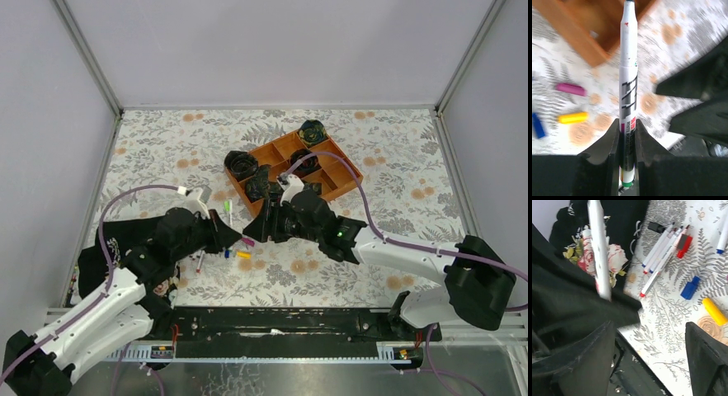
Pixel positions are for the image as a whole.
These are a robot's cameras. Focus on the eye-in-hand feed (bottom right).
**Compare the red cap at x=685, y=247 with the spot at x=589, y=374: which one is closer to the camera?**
spot at x=589, y=374

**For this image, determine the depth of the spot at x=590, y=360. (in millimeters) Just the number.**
94

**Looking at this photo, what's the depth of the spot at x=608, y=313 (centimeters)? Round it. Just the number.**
17

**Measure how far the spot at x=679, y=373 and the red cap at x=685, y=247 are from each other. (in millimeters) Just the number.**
180

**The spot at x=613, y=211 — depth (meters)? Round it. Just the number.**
0.40

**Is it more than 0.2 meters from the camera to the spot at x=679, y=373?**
Yes

